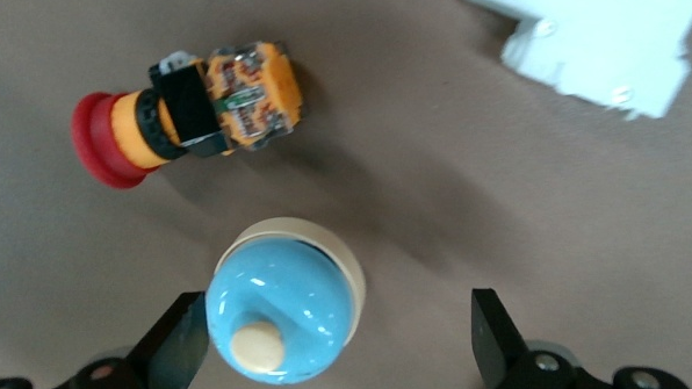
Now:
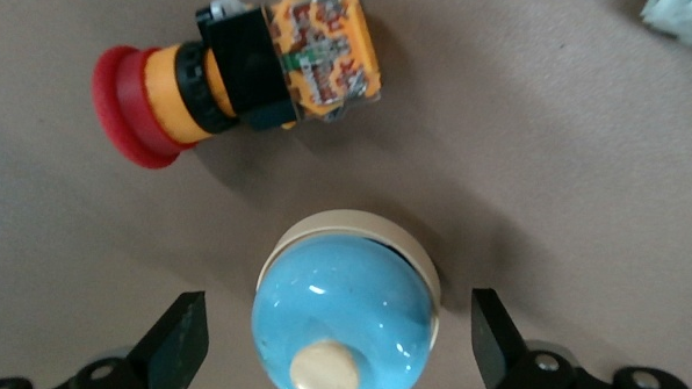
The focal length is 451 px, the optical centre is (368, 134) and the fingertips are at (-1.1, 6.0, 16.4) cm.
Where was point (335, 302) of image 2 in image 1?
[269, 292]
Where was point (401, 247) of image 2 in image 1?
[325, 247]
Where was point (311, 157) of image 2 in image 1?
[254, 174]
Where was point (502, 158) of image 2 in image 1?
[408, 172]
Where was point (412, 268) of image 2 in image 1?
[334, 264]
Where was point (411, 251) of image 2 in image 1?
[334, 250]
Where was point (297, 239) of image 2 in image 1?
[244, 241]
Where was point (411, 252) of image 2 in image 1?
[334, 251]
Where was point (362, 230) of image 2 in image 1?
[294, 234]
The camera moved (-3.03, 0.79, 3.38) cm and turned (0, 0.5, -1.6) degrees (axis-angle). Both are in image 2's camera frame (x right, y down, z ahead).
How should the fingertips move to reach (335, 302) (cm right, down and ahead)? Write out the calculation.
Match in image 1: (269, 292)
Lens distortion: small
Corrected for the turn = (269, 292) rotated by (0, -0.5, 1.6) degrees = (260, 289)
Parallax in x = 260 - 335 = -75 px
Pixels from centre = 260 - 368 = -108 px
Depth = (focal length * move right - pixels from centre * move ahead) / parallax = (451 * (-3.03) - (-108) * 3.38) / (-75) = (-1366.53 - (-365.04)) / (-75) = -1001.49 / (-75) = 13.4 cm
Right of the camera = (x - centre x) * depth / focal length = (335 - 368) * 13.4 / 451 = -1.0 cm
Down from the camera = (y - centre y) * depth / focal length = (302 - 134) * 13.4 / 451 = 5.0 cm
From the fingertips = (right, down, depth) - fingertips = (-1.0, 5.0, 13.4) - (-1.1, 6.0, 16.4) = (0.1, -1.0, -3.0) cm
Between the fingers? maybe
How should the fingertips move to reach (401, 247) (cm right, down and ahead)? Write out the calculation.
Match in image 1: (325, 247)
Lens distortion: small
Corrected for the turn = (325, 247) rotated by (0, -0.5, 1.6) degrees = (318, 246)
Parallax in x = 318 - 401 = -83 px
Pixels from centre = 318 - 368 = -50 px
Depth = (focal length * move right - pixels from centre * move ahead) / parallax = (451 * (-3.03) - (-50) * 3.38) / (-83) = (-1366.53 - (-169)) / (-83) = -1197.53 / (-83) = 14.4 cm
Right of the camera = (x - centre x) * depth / focal length = (401 - 368) * 14.4 / 451 = 1.1 cm
Down from the camera = (y - centre y) * depth / focal length = (247 - 134) * 14.4 / 451 = 3.6 cm
From the fingertips = (right, down, depth) - fingertips = (1.1, 3.6, 14.4) - (-1.1, 6.0, 16.4) = (2.2, -2.4, -2.0) cm
Between the fingers? no
